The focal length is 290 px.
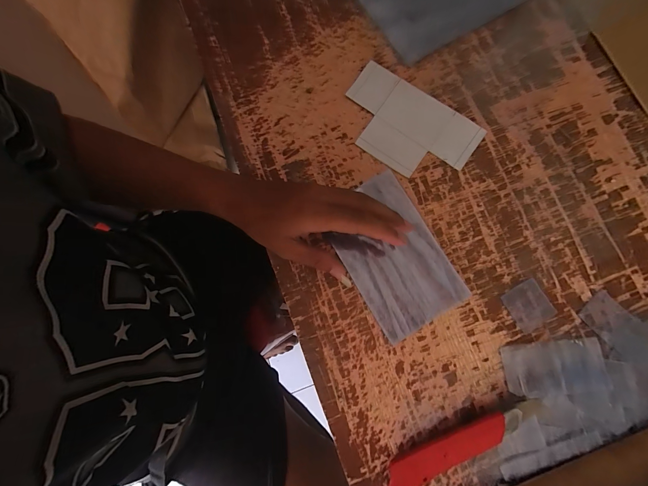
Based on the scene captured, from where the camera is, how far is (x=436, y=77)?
36.8 cm

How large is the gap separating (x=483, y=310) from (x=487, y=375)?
0.226 ft

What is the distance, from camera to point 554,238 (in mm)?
340

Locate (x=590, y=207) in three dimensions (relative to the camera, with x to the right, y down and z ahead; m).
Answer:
(0.323, -0.043, 0.348)

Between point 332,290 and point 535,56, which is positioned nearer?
point 332,290

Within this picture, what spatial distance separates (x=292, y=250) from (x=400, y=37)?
0.312 m

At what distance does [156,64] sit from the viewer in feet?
2.677

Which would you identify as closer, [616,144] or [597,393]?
[597,393]

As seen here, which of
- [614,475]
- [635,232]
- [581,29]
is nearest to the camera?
[614,475]

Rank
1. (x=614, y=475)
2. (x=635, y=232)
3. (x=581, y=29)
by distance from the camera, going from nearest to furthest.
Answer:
1. (x=614, y=475)
2. (x=635, y=232)
3. (x=581, y=29)

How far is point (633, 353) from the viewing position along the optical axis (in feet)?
1.028

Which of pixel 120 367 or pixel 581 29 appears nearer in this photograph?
pixel 120 367

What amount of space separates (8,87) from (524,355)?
1.888 ft

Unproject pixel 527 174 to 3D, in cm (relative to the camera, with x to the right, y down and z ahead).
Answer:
(25.0, -8.4, 35.3)

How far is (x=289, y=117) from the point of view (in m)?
0.356

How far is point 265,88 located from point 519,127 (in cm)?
32.4

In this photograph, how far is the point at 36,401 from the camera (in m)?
0.197

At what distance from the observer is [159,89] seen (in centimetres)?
87.6

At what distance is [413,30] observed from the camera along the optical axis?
369 mm

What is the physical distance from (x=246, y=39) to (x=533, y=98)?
0.379 metres

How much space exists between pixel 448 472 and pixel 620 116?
478 millimetres

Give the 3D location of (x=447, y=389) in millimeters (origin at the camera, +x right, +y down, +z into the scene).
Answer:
(132, 157, 307)

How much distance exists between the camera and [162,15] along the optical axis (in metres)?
0.710
